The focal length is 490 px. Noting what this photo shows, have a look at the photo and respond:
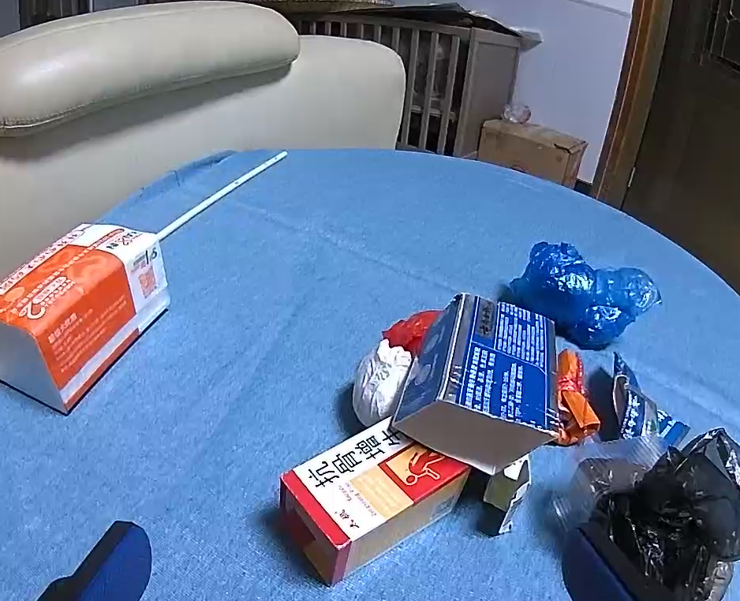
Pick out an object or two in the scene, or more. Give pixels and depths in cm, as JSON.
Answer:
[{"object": "blue bag", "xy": [584, 293], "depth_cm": 37.1}, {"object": "cream sofa", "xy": [79, 107], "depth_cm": 44.8}, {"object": "black plastic bag", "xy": [682, 517], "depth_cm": 18.3}, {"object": "white straw", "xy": [228, 189], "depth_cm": 58.9}, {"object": "red-and-yellow box", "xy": [375, 502], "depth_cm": 19.5}, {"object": "blue box", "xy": [485, 383], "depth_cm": 21.2}]

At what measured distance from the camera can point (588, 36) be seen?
209.3 cm

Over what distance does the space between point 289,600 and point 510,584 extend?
11.2 cm

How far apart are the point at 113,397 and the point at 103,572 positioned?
24.7 cm

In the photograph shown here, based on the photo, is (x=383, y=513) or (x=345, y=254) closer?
(x=383, y=513)

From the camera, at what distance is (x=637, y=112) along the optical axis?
215.0 cm

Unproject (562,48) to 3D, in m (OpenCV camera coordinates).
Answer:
(1.019, -1.395, 2.207)

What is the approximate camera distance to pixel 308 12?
2.133 meters

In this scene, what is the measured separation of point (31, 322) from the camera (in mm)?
240

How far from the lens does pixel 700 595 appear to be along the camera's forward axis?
175 millimetres

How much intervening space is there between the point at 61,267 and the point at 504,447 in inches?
11.70

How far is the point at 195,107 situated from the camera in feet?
2.020

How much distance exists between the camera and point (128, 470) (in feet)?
0.799

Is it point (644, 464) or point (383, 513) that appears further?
point (644, 464)

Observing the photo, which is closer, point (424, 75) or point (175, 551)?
point (175, 551)

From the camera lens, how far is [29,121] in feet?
1.332

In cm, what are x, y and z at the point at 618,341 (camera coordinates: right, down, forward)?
(22.7, 2.9, 40.0)

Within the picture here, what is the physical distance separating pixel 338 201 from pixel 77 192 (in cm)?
32.4
